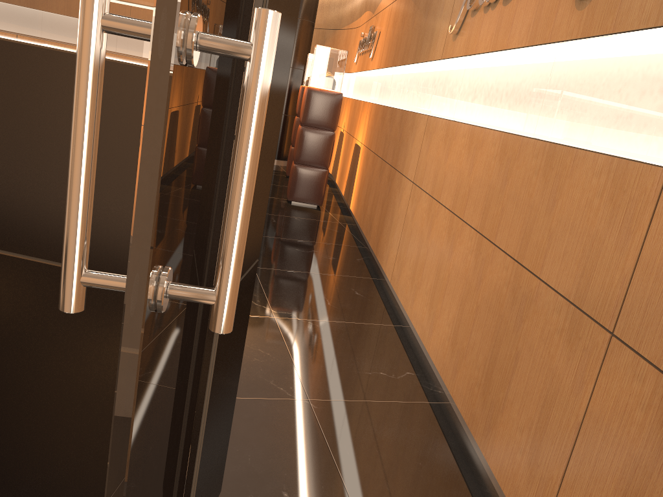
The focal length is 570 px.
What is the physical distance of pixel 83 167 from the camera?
53 centimetres

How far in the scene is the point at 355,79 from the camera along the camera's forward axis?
8977mm

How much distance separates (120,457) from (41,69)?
110 cm

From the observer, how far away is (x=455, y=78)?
3.78 metres

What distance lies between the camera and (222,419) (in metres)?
1.77

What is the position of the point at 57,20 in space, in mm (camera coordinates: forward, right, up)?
(1310, -624, 521)

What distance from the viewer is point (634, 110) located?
5.98 feet

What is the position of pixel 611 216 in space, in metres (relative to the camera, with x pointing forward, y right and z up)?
(1.85, 0.90, 0.10)

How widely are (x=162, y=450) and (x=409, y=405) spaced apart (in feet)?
7.60

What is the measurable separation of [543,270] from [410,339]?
5.70 ft

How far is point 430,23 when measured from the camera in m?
4.69

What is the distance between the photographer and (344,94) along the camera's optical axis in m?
10.0

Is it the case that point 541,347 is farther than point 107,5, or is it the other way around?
point 541,347

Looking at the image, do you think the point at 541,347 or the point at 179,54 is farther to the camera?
the point at 541,347

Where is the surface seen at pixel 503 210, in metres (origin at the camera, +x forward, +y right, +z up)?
(2.69, 0.80, 0.18)

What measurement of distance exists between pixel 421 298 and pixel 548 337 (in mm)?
1648

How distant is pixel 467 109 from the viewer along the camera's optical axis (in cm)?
345

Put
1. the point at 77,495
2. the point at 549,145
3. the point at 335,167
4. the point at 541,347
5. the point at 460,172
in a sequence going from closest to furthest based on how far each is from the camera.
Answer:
the point at 77,495, the point at 541,347, the point at 549,145, the point at 460,172, the point at 335,167

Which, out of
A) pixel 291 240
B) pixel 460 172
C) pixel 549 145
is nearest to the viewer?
pixel 549 145

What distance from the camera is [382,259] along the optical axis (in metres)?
5.03

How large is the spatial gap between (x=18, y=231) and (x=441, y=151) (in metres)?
2.87

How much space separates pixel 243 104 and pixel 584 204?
1770 mm
